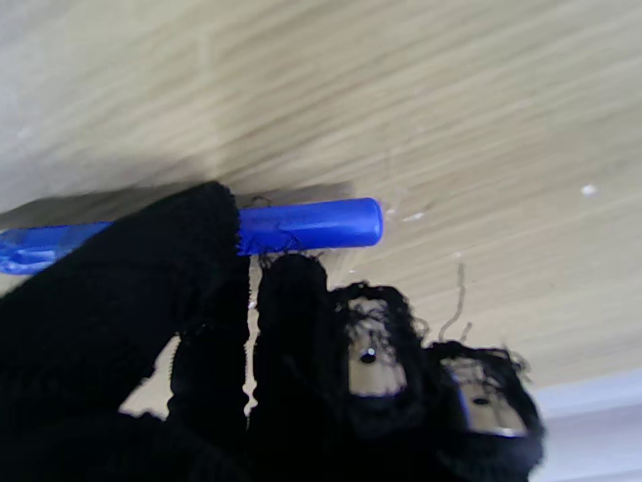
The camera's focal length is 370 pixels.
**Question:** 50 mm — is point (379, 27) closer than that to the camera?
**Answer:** nope

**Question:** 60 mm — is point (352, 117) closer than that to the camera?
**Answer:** nope

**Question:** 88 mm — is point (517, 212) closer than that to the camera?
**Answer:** nope

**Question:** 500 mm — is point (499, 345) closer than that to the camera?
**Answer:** yep

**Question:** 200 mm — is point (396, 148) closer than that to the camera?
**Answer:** yep

